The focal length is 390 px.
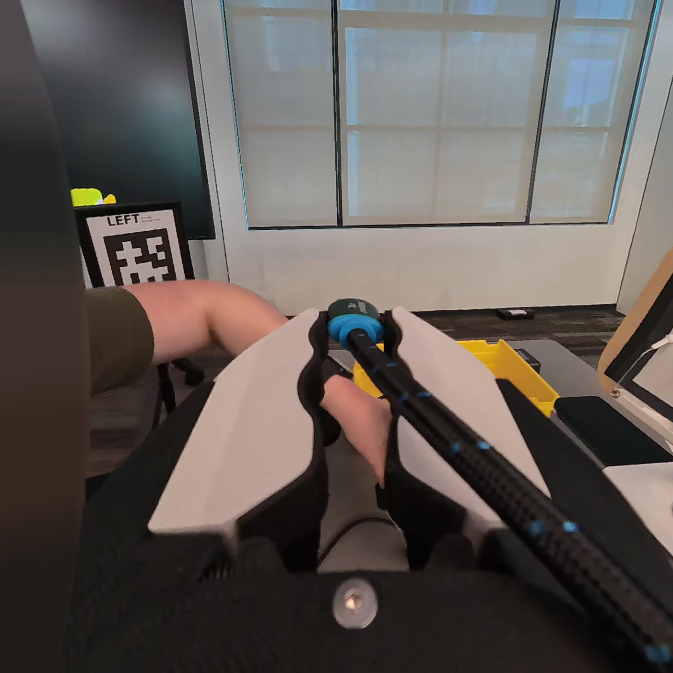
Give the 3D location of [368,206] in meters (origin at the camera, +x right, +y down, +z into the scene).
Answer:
(0.253, -1.026, 3.019)

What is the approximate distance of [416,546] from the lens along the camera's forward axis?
1.425 ft

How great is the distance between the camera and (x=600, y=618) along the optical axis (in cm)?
4.8

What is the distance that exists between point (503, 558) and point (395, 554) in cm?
44.1

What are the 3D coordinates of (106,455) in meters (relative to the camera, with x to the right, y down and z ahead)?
(-1.001, 0.522, 1.765)

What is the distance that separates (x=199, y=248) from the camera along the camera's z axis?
2.80 metres

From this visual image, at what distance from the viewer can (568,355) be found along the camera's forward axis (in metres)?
0.88

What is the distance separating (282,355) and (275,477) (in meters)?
0.04

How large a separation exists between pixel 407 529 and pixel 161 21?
1.71 meters

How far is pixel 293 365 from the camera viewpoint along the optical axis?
3.96 inches

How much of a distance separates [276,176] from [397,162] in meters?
0.93

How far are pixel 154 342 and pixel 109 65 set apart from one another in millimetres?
1360

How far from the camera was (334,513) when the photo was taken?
500 millimetres

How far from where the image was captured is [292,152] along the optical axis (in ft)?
9.38

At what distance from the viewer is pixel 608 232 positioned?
309.1 cm

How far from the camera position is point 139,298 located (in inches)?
18.60

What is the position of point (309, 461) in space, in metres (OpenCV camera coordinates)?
(-0.005, 0.024, 0.075)
